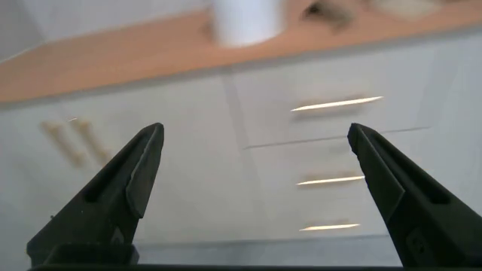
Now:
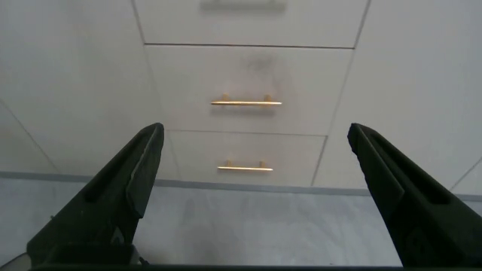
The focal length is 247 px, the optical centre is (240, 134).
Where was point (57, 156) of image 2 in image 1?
[157, 240]
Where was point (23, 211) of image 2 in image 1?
out of view
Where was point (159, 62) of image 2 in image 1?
[254, 165]
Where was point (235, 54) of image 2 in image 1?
[317, 153]
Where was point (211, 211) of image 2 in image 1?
out of view
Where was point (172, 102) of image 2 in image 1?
[261, 191]
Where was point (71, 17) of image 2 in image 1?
[190, 147]
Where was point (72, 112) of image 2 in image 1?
[177, 207]
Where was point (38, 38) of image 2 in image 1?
[162, 162]
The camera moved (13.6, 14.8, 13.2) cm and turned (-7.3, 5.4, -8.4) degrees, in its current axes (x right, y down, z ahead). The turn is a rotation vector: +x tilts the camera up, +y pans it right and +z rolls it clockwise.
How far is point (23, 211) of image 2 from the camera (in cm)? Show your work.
Same point in image 1: out of view, so can't triangulate
Depth ≈ 76.6 cm
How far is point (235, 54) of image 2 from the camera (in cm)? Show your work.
Same point in image 1: (317, 153)
Lens distortion: small
Corrected for the turn = (317, 153) rotated by (7.3, -5.4, 8.4) degrees = (291, 131)
Disparity in y = 131 - 54 = 77 px
Pixels from centre = 131 - 134 = -3 px
Depth = (focal length · move down - pixels from centre · move ahead) / disparity = (247 · 14.8 - (-3) · 13.2) / 77 = (3655.6 - (-39.6)) / 77 = 3695.2 / 77 = 48.0 cm
